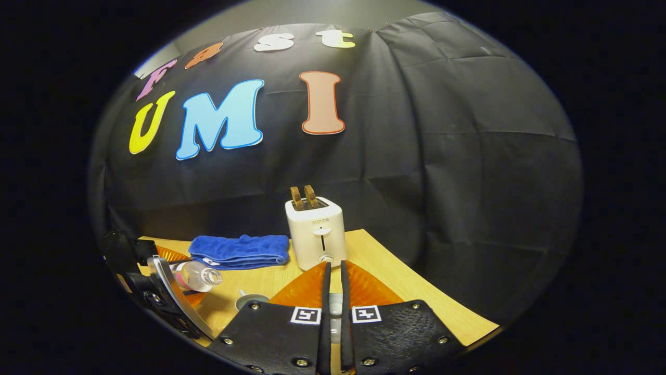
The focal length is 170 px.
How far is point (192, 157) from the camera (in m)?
0.40
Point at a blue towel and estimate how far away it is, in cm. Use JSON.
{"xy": [243, 253], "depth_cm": 37.5}
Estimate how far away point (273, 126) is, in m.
0.48
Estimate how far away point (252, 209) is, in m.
0.50
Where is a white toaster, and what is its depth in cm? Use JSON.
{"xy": [315, 223], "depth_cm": 33.0}
